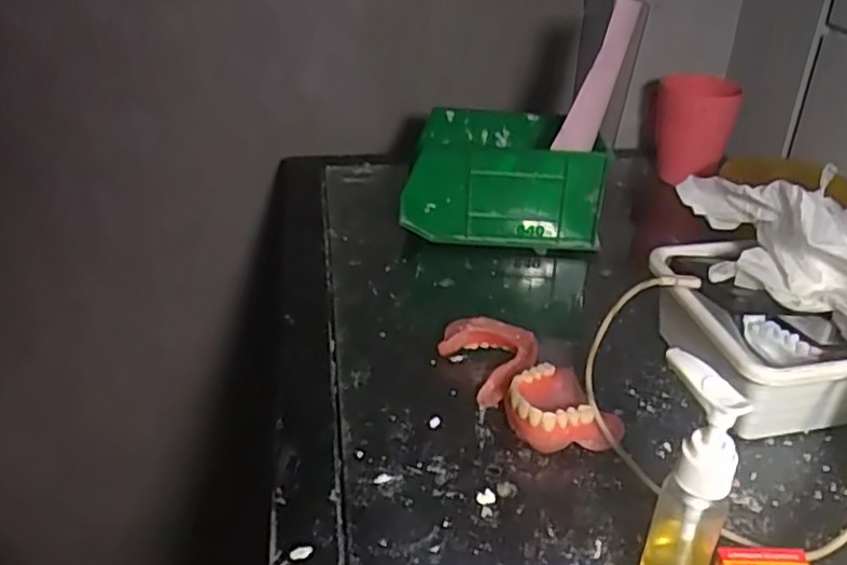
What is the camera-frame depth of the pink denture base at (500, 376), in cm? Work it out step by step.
Edge pixels: (534, 333), (476, 400)
Physical span across the line of sight ≈ 5.6 cm
Apparent span = √((534 − 476)² + (400 − 333)²) = 89 px
Focal length ≈ 700 px
Distance = focal length × physical span / apparent span = 700 × 5.6 / 89 = 44.0 cm
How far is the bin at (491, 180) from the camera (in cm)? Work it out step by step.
Edge pixels: (409, 171), (605, 188)
Physical span across the line of sight ≈ 17.2 cm
Apparent span = √((605 − 409)² + (188 − 171)²) = 197 px
Distance = focal length × physical span / apparent span = 700 × 17.2 / 197 = 61.1 cm
